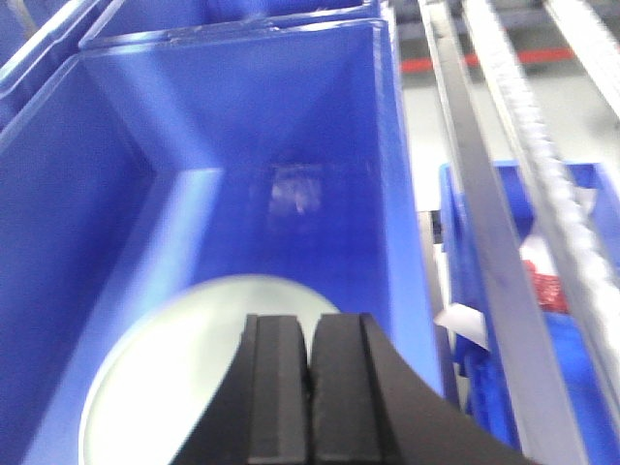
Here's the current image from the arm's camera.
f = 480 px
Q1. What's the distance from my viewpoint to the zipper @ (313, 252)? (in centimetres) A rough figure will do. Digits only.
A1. Can't see any zipper

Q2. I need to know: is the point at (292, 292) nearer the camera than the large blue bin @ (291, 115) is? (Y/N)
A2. Y

